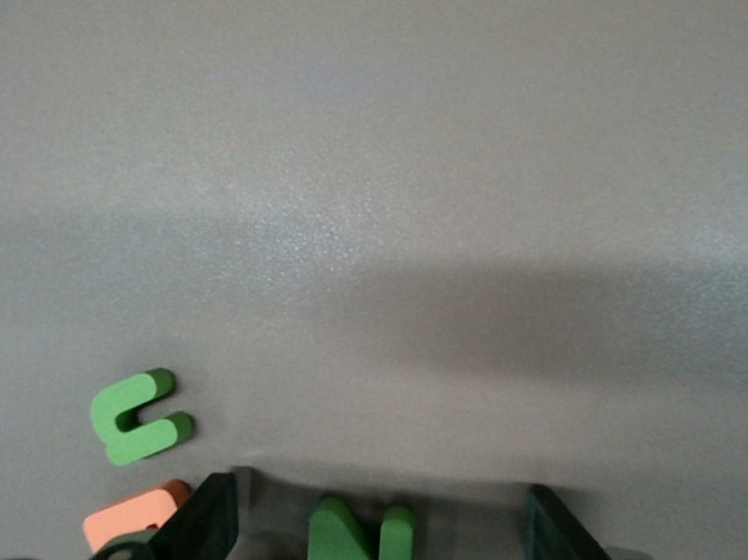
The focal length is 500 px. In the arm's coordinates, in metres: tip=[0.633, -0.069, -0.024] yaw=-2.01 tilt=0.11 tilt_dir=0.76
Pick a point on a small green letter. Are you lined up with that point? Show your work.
Small green letter: pixel (340, 550)
Spot straight below the gripper: (383, 500)
Gap right in the picture ≈ -0.009 m
Gap up in the picture ≈ -0.003 m
Picture right, in the arm's axes = (cos(yaw), sin(yaw)) = (cos(-2.01), sin(-2.01)) = (-0.425, -0.905)
Picture up, in the arm's axes = (-sin(yaw), cos(yaw)) = (0.905, -0.425)
Move = gap right × picture right + gap up × picture up = -0.009 × (-0.425, -0.905) + (-0.003) × (0.905, -0.425) = (0.001, 0.009) m
Target = tip + move = (0.633, -0.069) + (0.001, 0.009) = (0.634, -0.060) m
Length of the move = √(0.001² + 0.009²) = 0.009 m
Lined up (within 0.02 m)? 0.009 < 0.02, so yes
